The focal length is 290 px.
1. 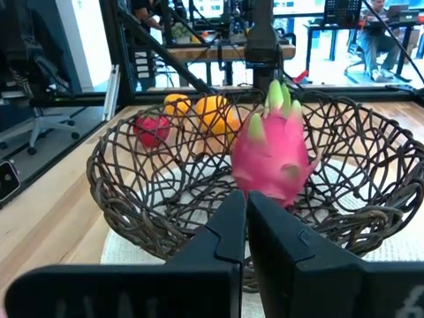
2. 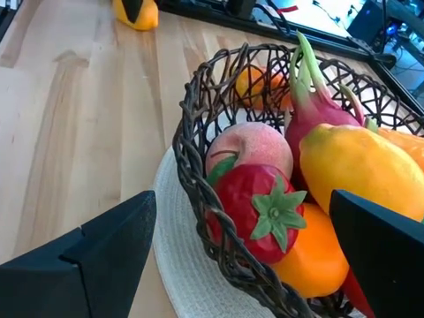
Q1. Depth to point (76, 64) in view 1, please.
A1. 149.6 inches

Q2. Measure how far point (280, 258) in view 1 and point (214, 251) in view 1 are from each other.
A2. 0.6 inches

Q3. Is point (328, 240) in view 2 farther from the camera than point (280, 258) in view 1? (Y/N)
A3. Y

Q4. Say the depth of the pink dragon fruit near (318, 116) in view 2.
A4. 10.8 inches

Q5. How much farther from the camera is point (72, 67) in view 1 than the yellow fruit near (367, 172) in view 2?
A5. 142.7 inches

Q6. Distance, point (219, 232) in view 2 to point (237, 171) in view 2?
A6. 2.0 inches

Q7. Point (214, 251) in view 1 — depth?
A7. 2.5 inches

